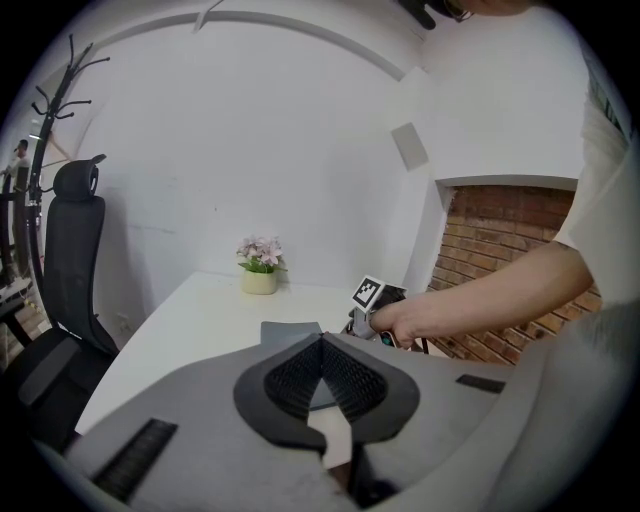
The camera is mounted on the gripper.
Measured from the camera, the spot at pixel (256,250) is 19.8 inches away.
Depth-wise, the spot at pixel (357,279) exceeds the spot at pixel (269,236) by 7.9 inches.
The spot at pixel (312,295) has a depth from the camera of 23.9 inches.
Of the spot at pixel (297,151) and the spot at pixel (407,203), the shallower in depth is the spot at pixel (297,151).
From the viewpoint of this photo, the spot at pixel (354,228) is 28.4 inches away.
